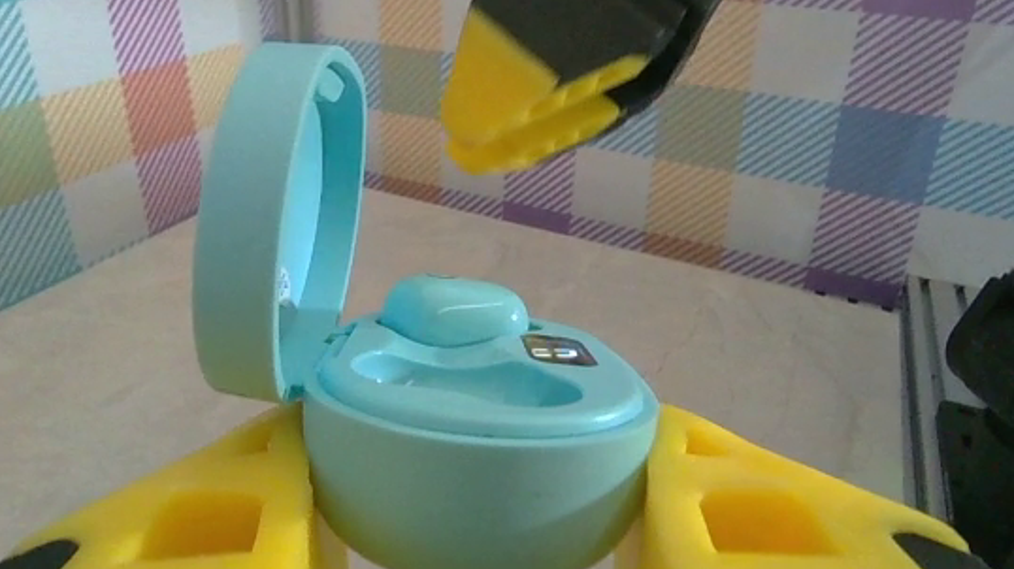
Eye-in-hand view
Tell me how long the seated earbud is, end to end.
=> I'd say 19 mm.
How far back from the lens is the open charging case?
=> Around 63 mm.
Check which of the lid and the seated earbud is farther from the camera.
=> The seated earbud, by depth.
